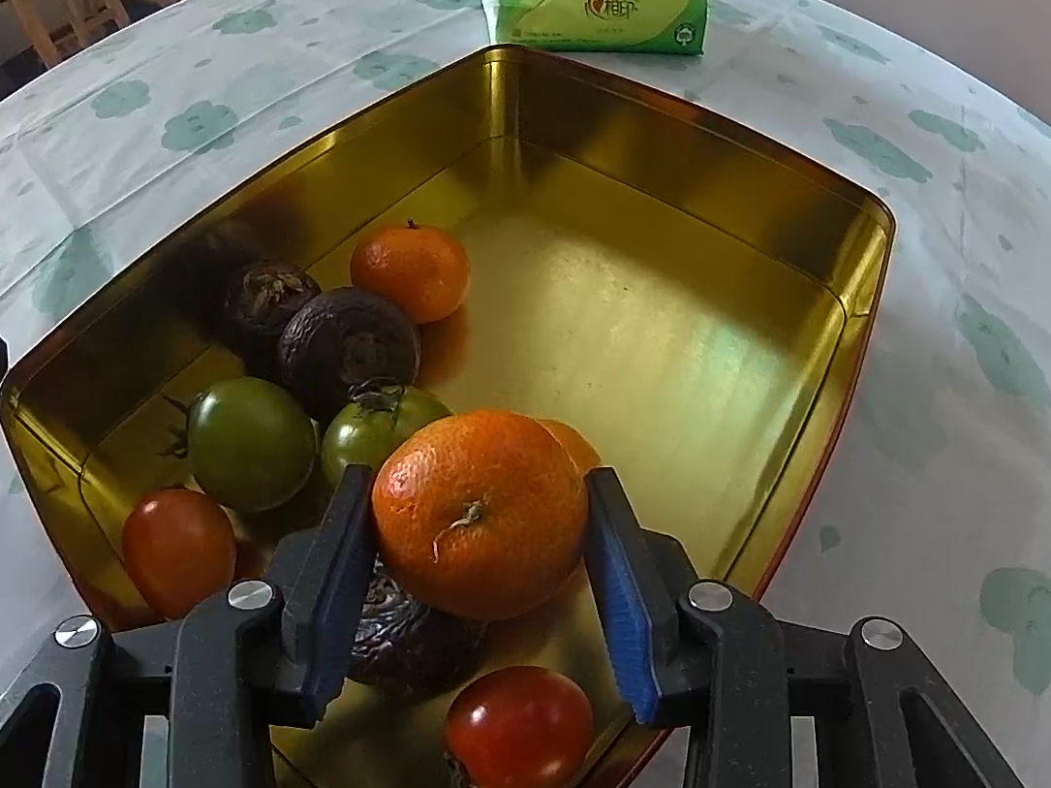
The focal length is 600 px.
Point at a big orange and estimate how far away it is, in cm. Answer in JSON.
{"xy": [481, 499], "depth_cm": 9.7}
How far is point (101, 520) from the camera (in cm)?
15.3
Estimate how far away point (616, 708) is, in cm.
12.3
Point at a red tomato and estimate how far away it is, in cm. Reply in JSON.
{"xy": [519, 727], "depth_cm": 9.9}
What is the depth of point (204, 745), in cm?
4.7
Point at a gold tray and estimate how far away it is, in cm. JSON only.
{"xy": [675, 289], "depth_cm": 20.8}
